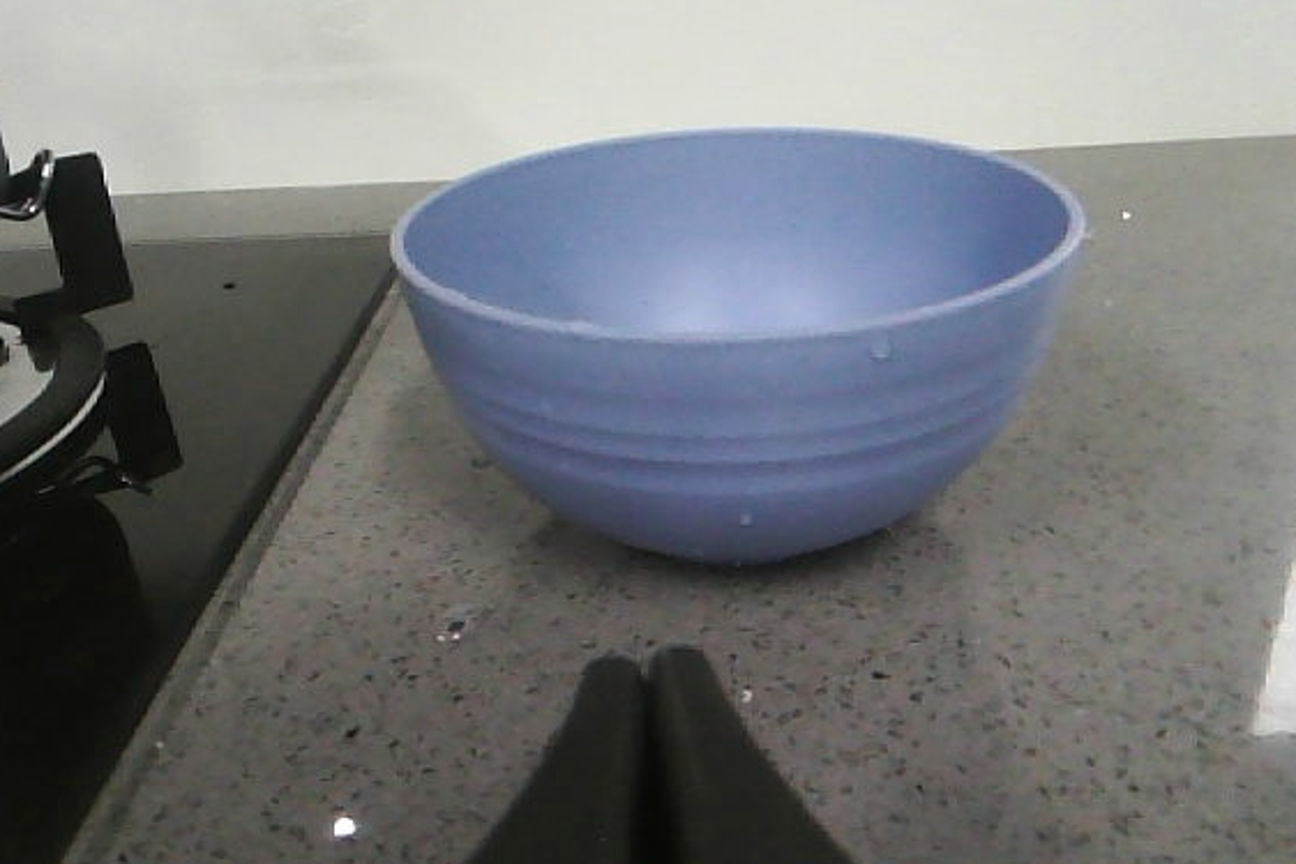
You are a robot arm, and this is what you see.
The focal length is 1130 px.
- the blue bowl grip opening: 12 cm
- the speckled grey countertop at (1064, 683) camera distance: 22 cm
